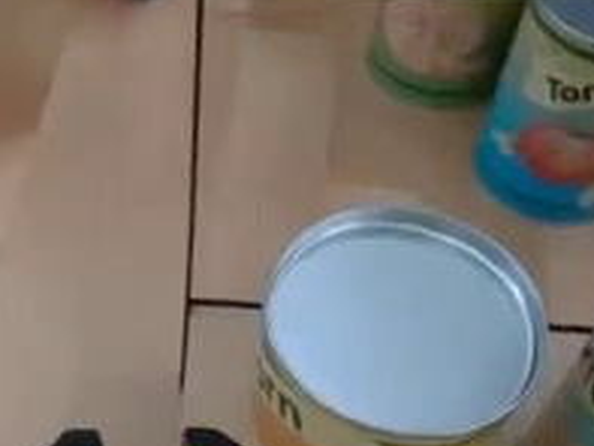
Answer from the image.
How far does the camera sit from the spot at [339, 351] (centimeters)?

24.8 centimetres.

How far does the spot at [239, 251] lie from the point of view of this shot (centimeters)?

44.1 centimetres.

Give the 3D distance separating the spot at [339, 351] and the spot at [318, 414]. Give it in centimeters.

1.6 centimetres.

